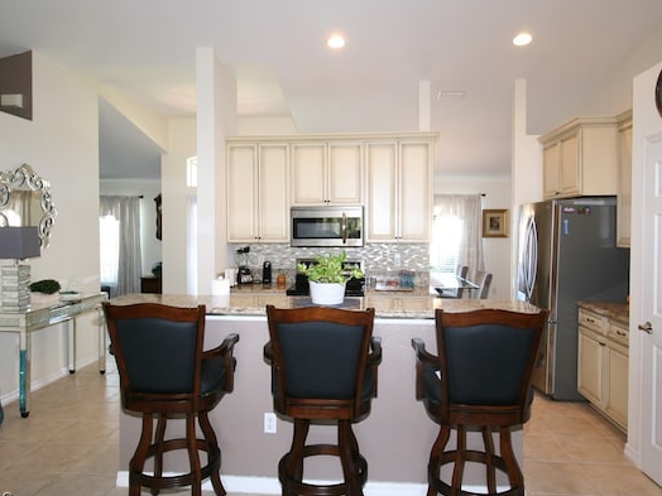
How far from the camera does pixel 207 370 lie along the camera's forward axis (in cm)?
209

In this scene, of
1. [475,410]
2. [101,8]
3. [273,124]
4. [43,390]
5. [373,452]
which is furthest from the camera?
[273,124]

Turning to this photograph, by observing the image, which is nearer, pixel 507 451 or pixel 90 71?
pixel 507 451

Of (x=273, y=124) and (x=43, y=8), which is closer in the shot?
(x=43, y=8)

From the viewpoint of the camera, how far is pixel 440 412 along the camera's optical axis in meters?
1.82

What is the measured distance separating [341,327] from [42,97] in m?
4.01

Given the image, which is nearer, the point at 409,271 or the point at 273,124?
the point at 409,271

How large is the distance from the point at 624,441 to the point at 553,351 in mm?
831

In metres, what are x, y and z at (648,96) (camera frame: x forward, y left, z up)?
(2.58, -1.95, 0.93)

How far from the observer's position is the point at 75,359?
14.7 feet

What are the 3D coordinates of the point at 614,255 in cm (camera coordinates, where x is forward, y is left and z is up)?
(359, -241, -6)

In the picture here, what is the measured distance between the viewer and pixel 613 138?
359 cm

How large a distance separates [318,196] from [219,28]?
1.89m

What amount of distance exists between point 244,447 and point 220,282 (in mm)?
1001

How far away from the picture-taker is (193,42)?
3743mm

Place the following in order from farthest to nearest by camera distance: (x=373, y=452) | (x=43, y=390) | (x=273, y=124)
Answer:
(x=273, y=124) > (x=43, y=390) > (x=373, y=452)

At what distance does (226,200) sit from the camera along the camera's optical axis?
4.55 metres

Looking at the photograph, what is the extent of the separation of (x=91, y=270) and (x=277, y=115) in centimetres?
323

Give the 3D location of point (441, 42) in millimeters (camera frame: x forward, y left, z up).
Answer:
(3719, -980, 1827)

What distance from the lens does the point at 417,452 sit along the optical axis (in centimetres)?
232

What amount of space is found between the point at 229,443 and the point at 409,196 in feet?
10.1

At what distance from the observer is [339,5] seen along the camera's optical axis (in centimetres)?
323

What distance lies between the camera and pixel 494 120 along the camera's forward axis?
5.44 m
